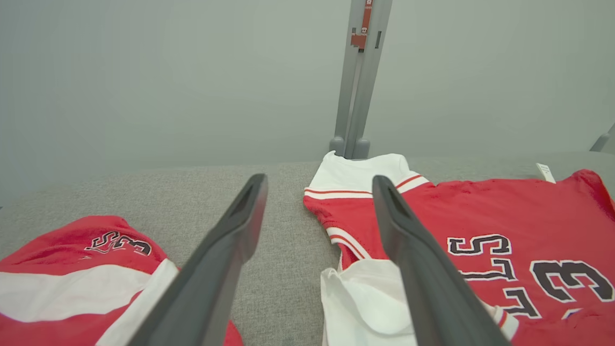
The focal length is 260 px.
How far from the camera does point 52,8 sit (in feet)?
1.438

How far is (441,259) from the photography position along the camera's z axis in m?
0.069

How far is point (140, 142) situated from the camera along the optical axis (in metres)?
0.621

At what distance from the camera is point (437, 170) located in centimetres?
38.7

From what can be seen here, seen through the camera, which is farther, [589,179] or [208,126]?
[208,126]

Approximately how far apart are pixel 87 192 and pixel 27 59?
395 millimetres

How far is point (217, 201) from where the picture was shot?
0.303 metres

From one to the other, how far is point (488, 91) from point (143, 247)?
32.43 inches

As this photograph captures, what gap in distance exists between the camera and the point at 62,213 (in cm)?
28.7

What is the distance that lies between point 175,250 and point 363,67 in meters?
0.534

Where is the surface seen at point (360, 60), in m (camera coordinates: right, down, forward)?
(0.120, -0.255, 0.588)

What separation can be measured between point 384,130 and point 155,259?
0.622m

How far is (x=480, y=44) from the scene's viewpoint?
597mm

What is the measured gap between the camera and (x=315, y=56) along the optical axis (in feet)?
1.863

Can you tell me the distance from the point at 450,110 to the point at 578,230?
18.95 inches

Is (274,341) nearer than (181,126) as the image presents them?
Yes

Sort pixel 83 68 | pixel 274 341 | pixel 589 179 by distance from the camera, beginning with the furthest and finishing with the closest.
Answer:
pixel 83 68
pixel 589 179
pixel 274 341

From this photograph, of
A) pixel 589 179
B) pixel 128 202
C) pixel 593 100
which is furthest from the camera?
pixel 593 100

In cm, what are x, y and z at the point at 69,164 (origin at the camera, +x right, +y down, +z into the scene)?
(-57.8, -2.2, 62.3)

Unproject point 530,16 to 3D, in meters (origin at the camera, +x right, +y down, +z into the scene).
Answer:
(0.523, -0.367, 0.573)

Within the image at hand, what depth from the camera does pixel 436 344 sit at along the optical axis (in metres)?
0.056

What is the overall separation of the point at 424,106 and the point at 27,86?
891 mm

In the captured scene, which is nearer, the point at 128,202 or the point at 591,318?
the point at 591,318
